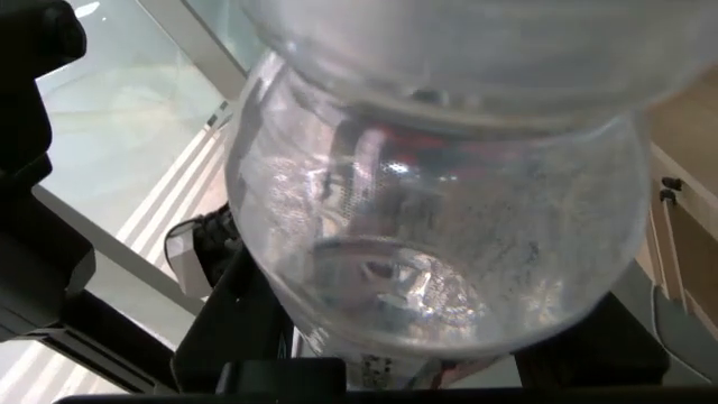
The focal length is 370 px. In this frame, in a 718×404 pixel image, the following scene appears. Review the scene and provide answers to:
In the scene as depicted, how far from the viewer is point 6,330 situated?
0.662ft

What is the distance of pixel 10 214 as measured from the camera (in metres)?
0.173

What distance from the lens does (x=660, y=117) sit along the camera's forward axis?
64.9 centimetres

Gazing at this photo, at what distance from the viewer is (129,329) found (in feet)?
0.813

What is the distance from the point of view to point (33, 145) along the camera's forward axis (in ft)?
0.504

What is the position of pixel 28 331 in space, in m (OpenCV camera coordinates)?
(-0.189, 0.075, 0.205)

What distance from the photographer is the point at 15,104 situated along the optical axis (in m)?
0.141

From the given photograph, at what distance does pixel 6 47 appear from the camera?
13.3 cm

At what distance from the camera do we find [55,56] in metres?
0.153

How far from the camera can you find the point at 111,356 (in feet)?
0.778
